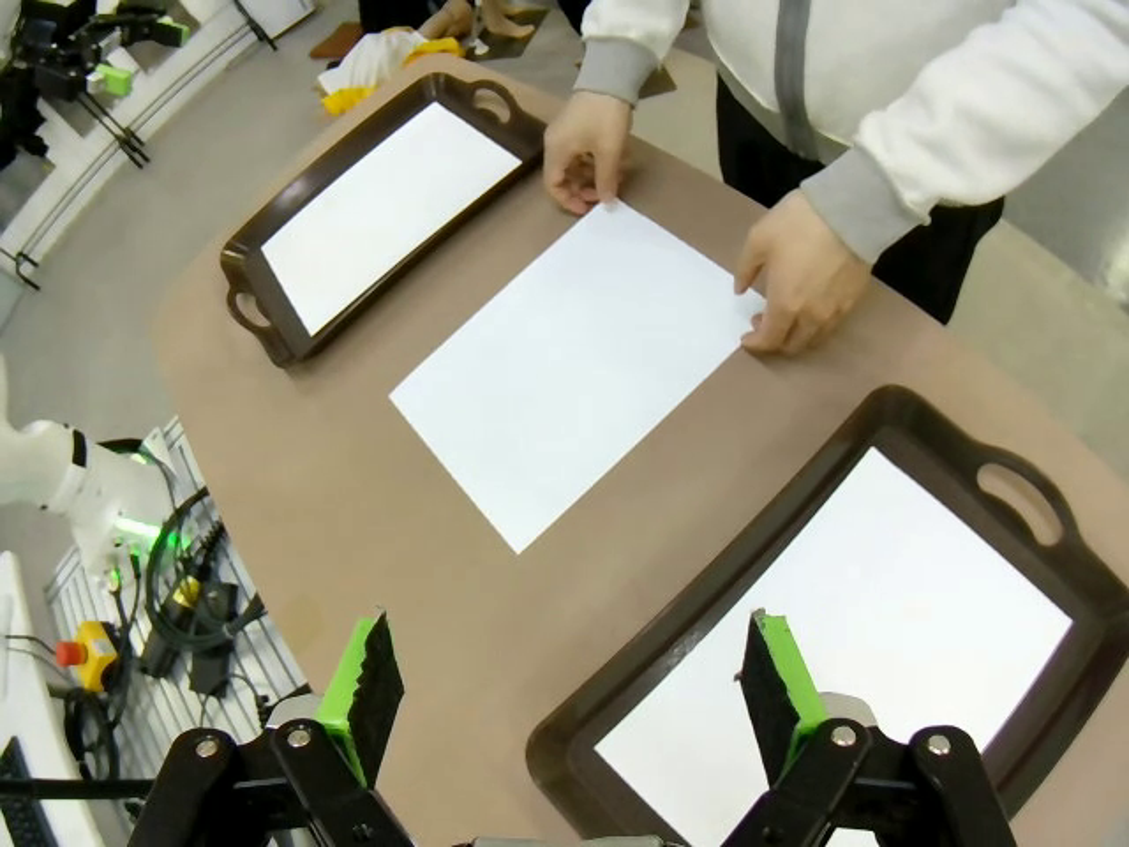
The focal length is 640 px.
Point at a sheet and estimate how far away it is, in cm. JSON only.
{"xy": [567, 369], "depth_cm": 54.3}
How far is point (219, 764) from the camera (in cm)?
8.2
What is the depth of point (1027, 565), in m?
0.37
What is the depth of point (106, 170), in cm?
291.5
